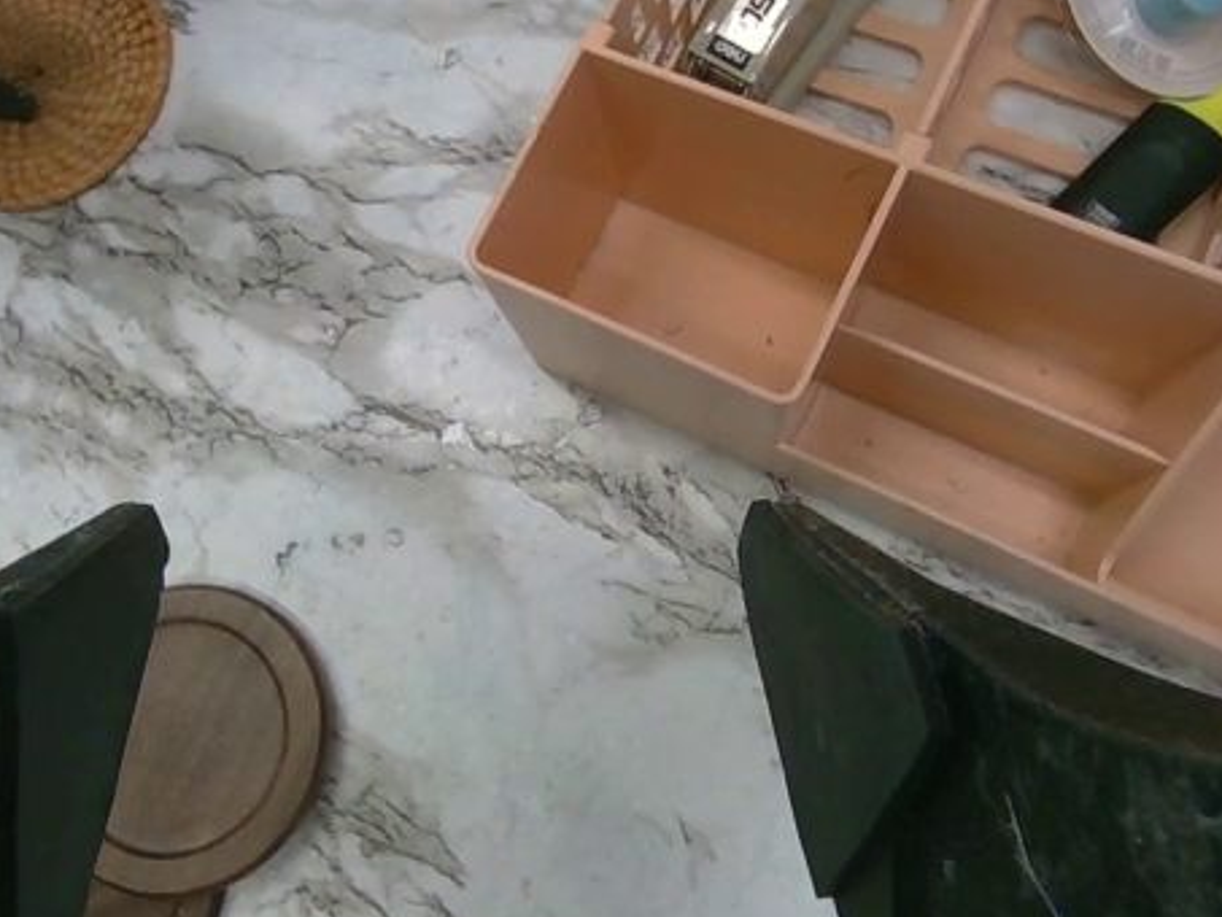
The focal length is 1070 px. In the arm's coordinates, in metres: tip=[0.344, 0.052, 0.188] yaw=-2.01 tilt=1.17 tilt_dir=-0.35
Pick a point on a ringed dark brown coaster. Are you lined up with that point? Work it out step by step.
Ringed dark brown coaster: at (227, 737)
Going straight down, the gripper lands at: (587, 614)
Offset right in the image ≈ -0.107 m
Offset up in the image ≈ -0.034 m
Image right, in the arm's axes = (cos(yaw), sin(yaw)) = (cos(-2.01), sin(-2.01)) = (-0.425, -0.905)
Image up, in the arm's axes = (-sin(yaw), cos(yaw)) = (0.905, -0.425)
Move = offset right × image right + offset up × image up = -0.107 × (-0.425, -0.905) + (-0.034) × (0.905, -0.425) = (0.015, 0.111) m
Target = tip + move = (0.344, 0.052) + (0.015, 0.111) = (0.359, 0.163) m
Distance to move = √(0.015² + 0.111²) = 0.112 m
Lined up (within 0.02 m)? 0.112 ≥ 0.02, so no
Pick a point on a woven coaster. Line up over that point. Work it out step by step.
Woven coaster: at (71, 28)
Going straight down, the gripper lands at: (587, 614)
Offset right in the image ≈ -0.187 m
Offset up in the image ≈ 0.222 m
Image right, in the arm's axes = (cos(yaw), sin(yaw)) = (cos(-2.01), sin(-2.01)) = (-0.425, -0.905)
Image up, in the arm's axes = (-sin(yaw), cos(yaw)) = (0.905, -0.425)
Move = offset right × image right + offset up × image up = -0.187 × (-0.425, -0.905) + 0.222 × (0.905, -0.425) = (0.280, 0.075) m
Target = tip + move = (0.344, 0.052) + (0.280, 0.075) = (0.624, 0.127) m
Distance to move = √(0.280² + 0.075²) = 0.290 m
Lined up already (within 0.02 m)? 0.290 ≥ 0.02, so no
